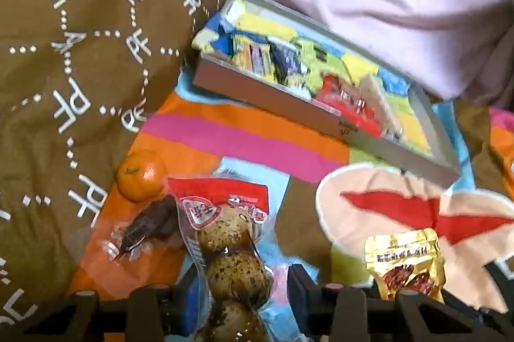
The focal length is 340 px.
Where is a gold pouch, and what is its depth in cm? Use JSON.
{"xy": [406, 261], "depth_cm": 22.2}
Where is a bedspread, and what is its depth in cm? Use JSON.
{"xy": [244, 143], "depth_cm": 30.8}
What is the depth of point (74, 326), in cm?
7.3
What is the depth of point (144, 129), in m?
0.275
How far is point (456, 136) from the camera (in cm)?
44.7
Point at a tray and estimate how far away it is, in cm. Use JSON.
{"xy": [318, 111], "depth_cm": 33.2}
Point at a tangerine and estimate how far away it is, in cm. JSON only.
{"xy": [141, 173], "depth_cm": 22.6}
